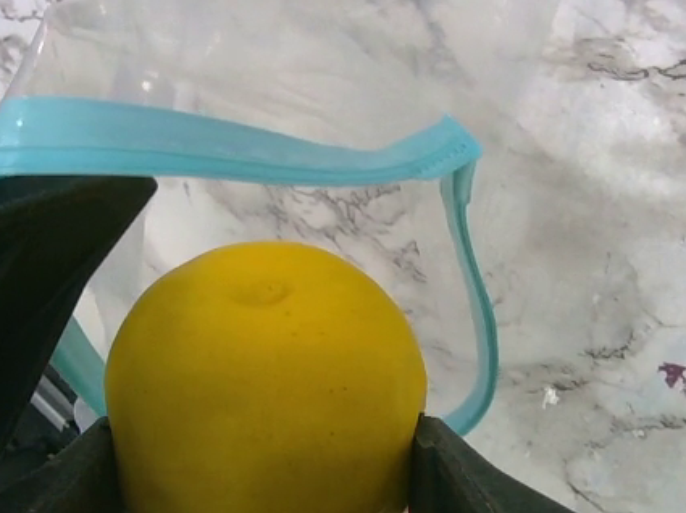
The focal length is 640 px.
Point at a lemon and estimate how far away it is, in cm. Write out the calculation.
Pixel: (267, 378)
Edges: (110, 421), (417, 421)
Apparent span = 417 − 110 = 307 px
Physical span ≈ 6.1 cm
Distance from the camera = focal length × physical span ÷ apparent span = 640 × 6.1 ÷ 307 = 12.7 cm
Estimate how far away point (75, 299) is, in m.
0.141
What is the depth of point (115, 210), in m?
0.136
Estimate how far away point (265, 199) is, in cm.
32.4
